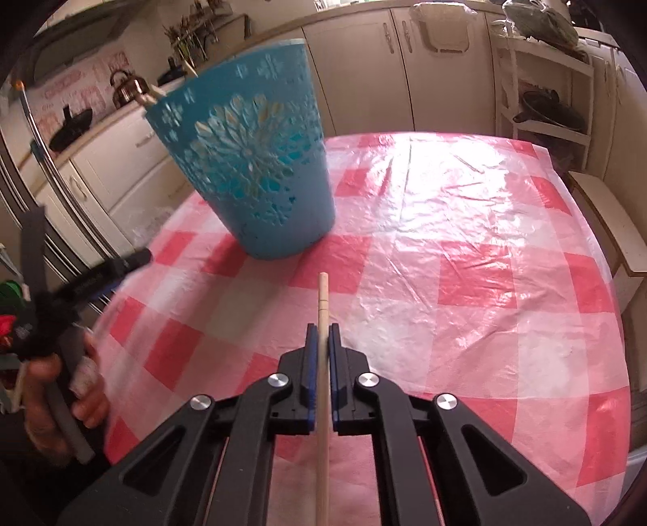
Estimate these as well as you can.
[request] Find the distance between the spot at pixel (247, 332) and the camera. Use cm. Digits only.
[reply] 17.1
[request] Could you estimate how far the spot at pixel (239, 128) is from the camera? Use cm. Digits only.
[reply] 12.2
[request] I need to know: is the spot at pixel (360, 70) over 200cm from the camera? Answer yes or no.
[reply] No
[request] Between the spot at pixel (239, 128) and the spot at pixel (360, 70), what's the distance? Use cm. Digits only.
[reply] 99.8
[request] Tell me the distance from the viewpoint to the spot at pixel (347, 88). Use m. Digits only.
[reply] 0.851
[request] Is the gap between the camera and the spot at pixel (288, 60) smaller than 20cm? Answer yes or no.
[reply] Yes
